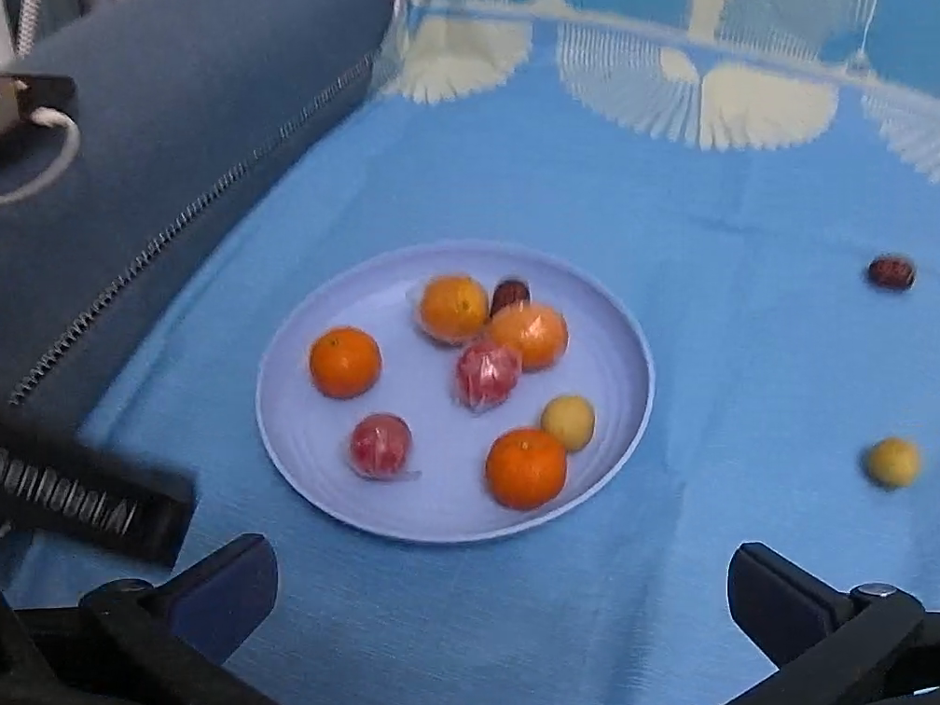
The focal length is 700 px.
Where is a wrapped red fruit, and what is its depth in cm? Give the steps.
Position in the image: (379, 445)
Edge pixels: (380, 413), (380, 480)
Apparent size = 480 - 413 = 67 px
True size ≈ 3.1 cm
Depth = focal length * true size / apparent size = 700 * 3.1 / 67 = 32.4 cm
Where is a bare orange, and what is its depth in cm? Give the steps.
Position in the image: (345, 363)
Edge pixels: (345, 326), (345, 399)
Apparent size = 399 - 326 = 73 px
True size ≈ 3.7 cm
Depth = focal length * true size / apparent size = 700 * 3.7 / 73 = 35.5 cm
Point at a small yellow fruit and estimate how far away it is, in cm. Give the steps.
Position in the image: (569, 422)
Edge pixels: (549, 401), (591, 438)
Apparent size = sqrt((591 - 549)^2 + (438 - 401)^2) = 56 px
True size ≈ 2.6 cm
Depth = focal length * true size / apparent size = 700 * 2.6 / 56 = 32.5 cm
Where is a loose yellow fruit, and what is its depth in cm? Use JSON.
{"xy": [891, 462], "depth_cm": 30.5}
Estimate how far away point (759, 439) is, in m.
0.335
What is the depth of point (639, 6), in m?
0.590
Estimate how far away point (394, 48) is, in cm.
62.6
